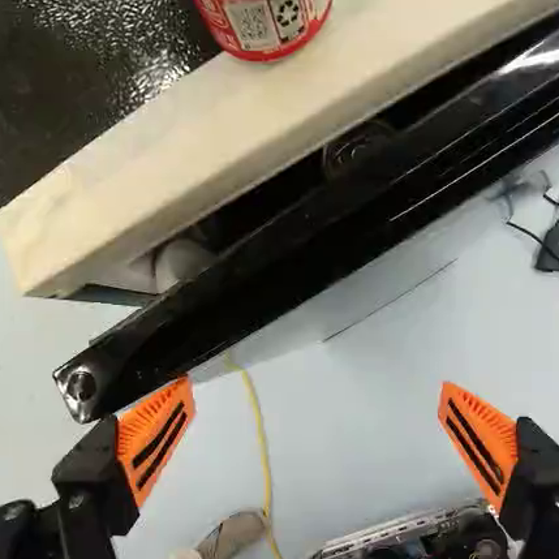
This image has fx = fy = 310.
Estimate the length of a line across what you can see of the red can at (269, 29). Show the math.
Real span ~ 4.7 cm
Opposite edges: (209, 29), (319, 29)
Span in pixels = 319 - 209 = 110 px
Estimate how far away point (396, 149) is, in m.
0.14
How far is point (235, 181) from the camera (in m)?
0.15
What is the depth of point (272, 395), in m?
0.94
